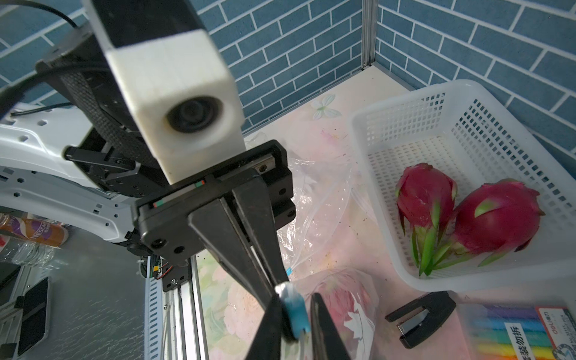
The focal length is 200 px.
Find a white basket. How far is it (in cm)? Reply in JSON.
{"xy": [447, 125], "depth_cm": 46.8}
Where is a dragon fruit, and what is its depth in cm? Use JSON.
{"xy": [427, 190], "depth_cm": 33.8}
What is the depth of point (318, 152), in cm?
56.2
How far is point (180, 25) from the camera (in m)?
0.07
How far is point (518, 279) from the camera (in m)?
0.26
